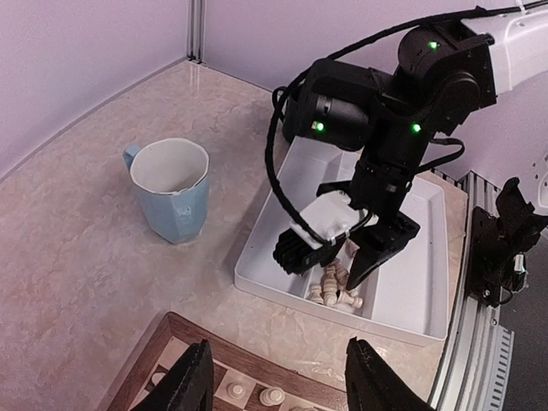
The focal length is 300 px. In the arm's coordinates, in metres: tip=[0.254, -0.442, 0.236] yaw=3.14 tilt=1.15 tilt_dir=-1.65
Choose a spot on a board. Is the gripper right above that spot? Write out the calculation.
Board: pixel (238, 366)
Where the gripper would land: (243, 394)
Gap right in the picture ≈ -0.005 m
Gap up in the picture ≈ 0.029 m
Picture right, in the arm's axes = (cos(yaw), sin(yaw)) = (cos(3.14), sin(3.14)) = (-1.000, 0.002)
Picture up, in the arm's axes = (-sin(yaw), cos(yaw)) = (-0.002, -1.000)
Move = gap right × picture right + gap up × picture up = -0.005 × (-1.000, 0.002) + 0.029 × (-0.002, -1.000) = (0.005, -0.029) m
New position = tip + move = (0.254, -0.442) + (0.005, -0.029) = (0.259, -0.471) m
Distance to move = √(0.005² + (-0.029)²) = 0.029 m
Lined up (within 0.02 m)? 0.029 ≥ 0.02, so no
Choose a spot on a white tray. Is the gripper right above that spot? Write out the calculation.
White tray: pixel (406, 295)
Where the gripper would land: (243, 394)
Gap right in the picture ≈ 0.212 m
Gap up in the picture ≈ 0.117 m
Picture right, in the arm's axes = (cos(yaw), sin(yaw)) = (cos(3.14), sin(3.14)) = (-1.000, 0.002)
Picture up, in the arm's axes = (-sin(yaw), cos(yaw)) = (-0.002, -1.000)
Move = gap right × picture right + gap up × picture up = 0.212 × (-1.000, 0.002) + 0.117 × (-0.002, -1.000) = (-0.212, -0.117) m
New position = tip + move = (0.254, -0.442) + (-0.212, -0.117) = (0.042, -0.559) m
Distance to move = √((-0.212)² + (-0.117)²) = 0.242 m
Lined up (within 0.02 m)? 0.242 ≥ 0.02, so no
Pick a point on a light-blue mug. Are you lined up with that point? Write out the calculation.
Light-blue mug: pixel (168, 169)
Where the gripper would land: (243, 394)
Gap right in the picture ≈ -0.100 m
Gap up in the picture ≈ 0.228 m
Picture right, in the arm's axes = (cos(yaw), sin(yaw)) = (cos(3.14), sin(3.14)) = (-1.000, 0.002)
Picture up, in the arm's axes = (-sin(yaw), cos(yaw)) = (-0.002, -1.000)
Move = gap right × picture right + gap up × picture up = -0.100 × (-1.000, 0.002) + 0.228 × (-0.002, -1.000) = (0.100, -0.228) m
New position = tip + move = (0.254, -0.442) + (0.100, -0.228) = (0.354, -0.670) m
Distance to move = √(0.100² + (-0.228)²) = 0.249 m
Lined up (within 0.02 m)? 0.249 ≥ 0.02, so no
